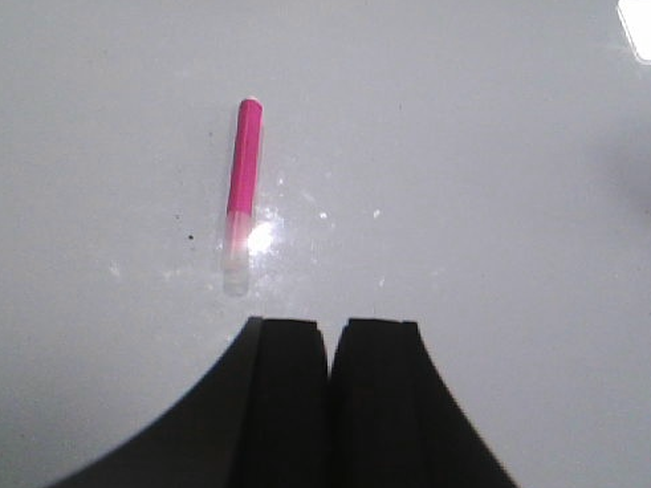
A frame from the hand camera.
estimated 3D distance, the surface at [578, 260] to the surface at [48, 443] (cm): 31.3
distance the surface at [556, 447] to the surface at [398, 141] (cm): 21.3
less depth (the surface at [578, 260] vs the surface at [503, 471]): surface at [503, 471]
